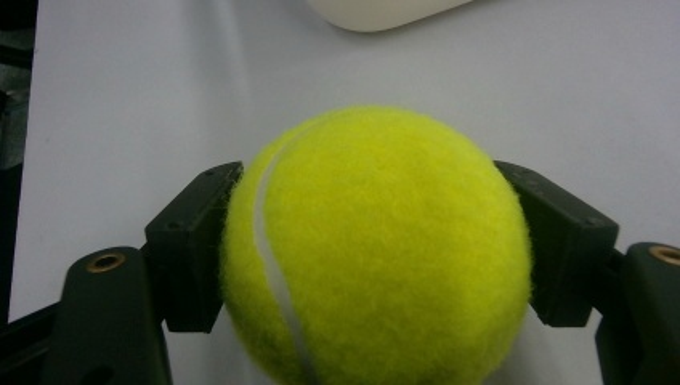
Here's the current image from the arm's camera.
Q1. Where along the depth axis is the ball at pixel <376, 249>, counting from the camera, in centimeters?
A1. 6.4cm

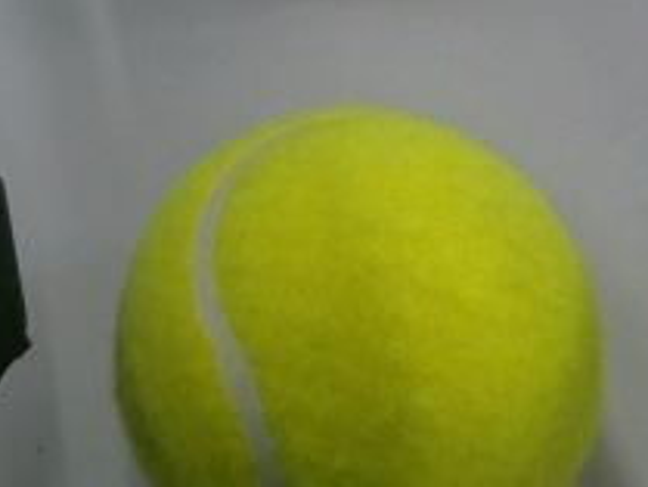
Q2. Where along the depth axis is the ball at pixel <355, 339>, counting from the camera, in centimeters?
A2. 7.1cm

